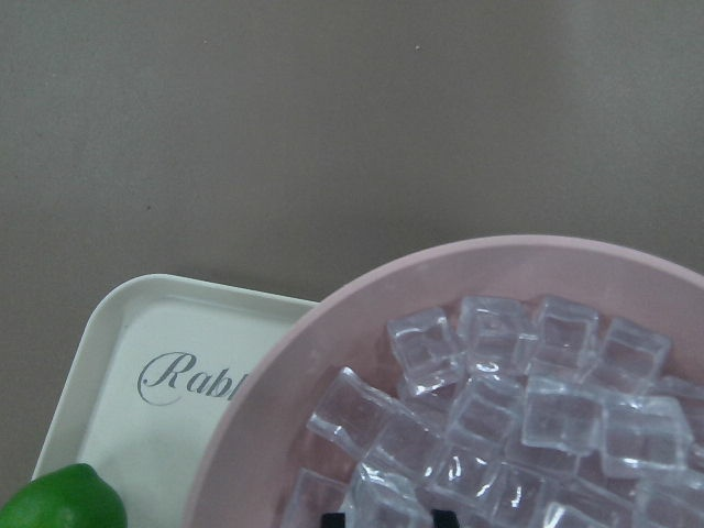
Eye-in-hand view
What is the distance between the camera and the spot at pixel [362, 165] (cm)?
28.3 cm
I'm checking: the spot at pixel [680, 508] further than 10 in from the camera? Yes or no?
no
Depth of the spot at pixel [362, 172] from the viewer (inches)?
11.1 in
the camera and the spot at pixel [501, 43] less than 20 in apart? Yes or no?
yes
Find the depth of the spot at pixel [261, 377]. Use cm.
15.2 cm
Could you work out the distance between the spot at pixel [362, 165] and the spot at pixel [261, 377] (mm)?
162 mm
